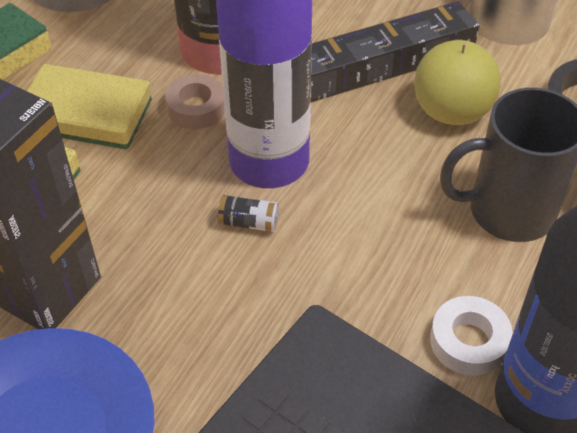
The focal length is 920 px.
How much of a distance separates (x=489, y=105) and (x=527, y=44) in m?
0.149

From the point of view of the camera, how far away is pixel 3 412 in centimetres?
69.9

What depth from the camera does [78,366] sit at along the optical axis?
719mm

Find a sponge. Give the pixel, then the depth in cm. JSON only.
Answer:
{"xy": [94, 104], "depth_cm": 87.9}

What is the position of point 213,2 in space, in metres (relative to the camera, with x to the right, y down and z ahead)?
(-0.071, -0.203, 0.870)

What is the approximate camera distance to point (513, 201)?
0.766 metres

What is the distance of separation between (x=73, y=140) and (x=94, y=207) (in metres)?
0.089

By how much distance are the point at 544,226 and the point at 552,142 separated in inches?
2.88

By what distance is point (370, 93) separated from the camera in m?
0.923

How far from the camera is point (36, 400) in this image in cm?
70.6

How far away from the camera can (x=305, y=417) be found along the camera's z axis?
687 mm

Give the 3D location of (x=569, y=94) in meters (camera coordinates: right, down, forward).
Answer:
(0.281, -0.122, 0.921)

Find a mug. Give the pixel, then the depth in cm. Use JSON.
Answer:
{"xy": [516, 174], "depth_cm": 74.2}

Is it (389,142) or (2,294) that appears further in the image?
(389,142)

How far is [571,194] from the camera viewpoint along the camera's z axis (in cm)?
83.8

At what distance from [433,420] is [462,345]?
0.221 ft

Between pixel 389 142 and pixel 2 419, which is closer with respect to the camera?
pixel 2 419

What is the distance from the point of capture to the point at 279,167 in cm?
82.4

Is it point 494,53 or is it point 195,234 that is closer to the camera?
point 195,234
